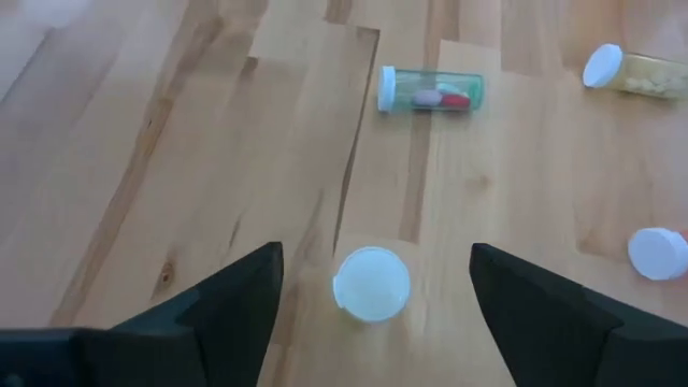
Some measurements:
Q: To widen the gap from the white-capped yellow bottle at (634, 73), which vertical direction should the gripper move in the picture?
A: down
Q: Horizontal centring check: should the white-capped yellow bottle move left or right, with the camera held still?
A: left
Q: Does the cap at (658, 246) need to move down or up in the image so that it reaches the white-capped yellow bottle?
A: up
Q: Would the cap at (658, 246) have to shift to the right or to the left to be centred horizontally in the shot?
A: left
